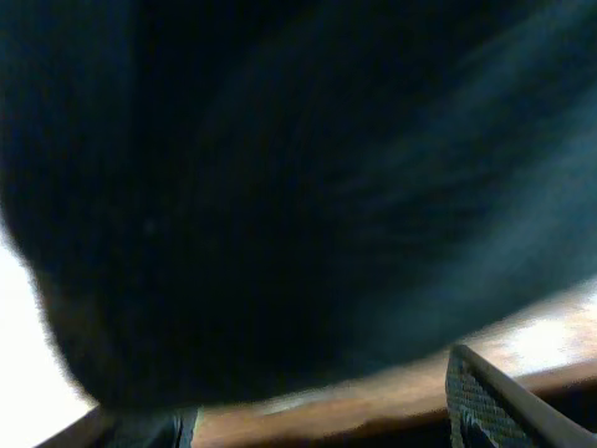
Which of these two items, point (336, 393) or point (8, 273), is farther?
point (336, 393)

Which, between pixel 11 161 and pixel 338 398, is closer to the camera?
pixel 11 161

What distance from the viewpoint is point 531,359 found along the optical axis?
154 mm

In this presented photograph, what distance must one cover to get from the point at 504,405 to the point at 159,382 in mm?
61

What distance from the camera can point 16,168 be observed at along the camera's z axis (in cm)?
10.0

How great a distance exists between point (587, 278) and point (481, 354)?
48 mm

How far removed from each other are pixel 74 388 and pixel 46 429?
39 millimetres

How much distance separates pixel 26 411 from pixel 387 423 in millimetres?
152

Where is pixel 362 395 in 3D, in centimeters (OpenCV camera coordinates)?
(2.7, 7.2, 16.8)

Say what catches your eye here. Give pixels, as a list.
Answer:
- blurred dark shirt [297,187]

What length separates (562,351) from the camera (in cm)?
15.2

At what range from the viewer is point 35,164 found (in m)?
0.100

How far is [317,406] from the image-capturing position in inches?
6.78

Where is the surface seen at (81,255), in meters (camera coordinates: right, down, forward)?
(-0.058, 0.009, 0.112)

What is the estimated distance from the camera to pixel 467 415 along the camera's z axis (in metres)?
0.081

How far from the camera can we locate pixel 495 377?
0.072 m

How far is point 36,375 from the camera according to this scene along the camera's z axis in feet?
0.497

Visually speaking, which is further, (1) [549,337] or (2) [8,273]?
(1) [549,337]
